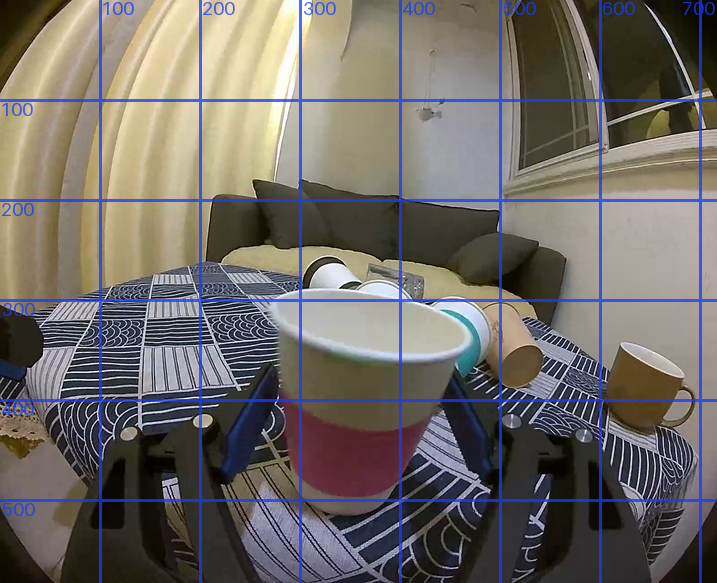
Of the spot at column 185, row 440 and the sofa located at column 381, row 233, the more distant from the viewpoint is the sofa located at column 381, row 233.
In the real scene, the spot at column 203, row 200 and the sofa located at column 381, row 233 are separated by 85.9 centimetres, point to point.
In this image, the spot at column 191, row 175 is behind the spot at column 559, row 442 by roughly 85.0 centimetres.
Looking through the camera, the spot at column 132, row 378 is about 14.6 centimetres away.
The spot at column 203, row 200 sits 104.0 centimetres from the camera.
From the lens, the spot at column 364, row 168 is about 140.8 centimetres away.
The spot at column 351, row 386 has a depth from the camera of 6.9 centimetres.
